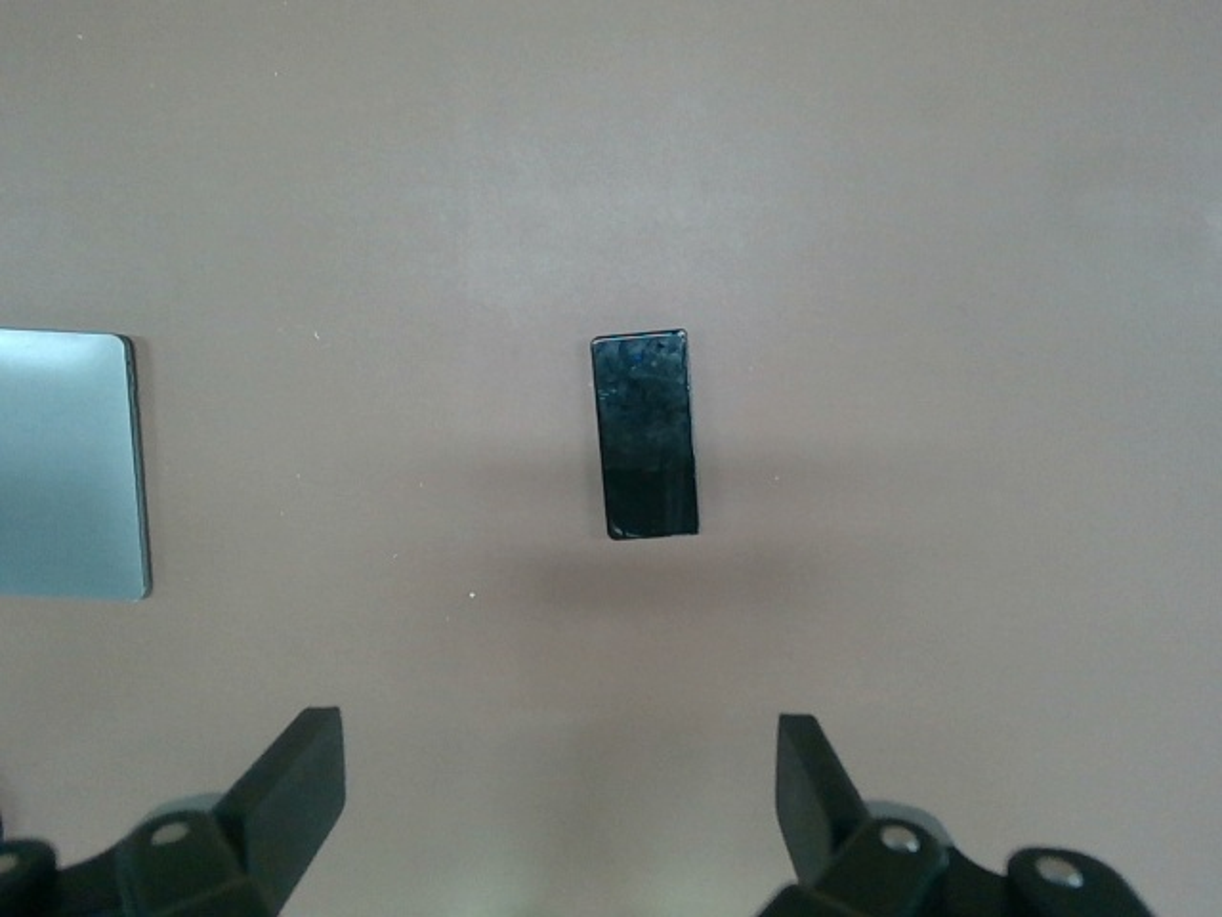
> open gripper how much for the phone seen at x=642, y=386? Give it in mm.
Roughly 69 mm.
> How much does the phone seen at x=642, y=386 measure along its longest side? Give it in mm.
Roughly 157 mm.
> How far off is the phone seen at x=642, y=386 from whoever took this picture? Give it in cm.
Roughly 55.6 cm.
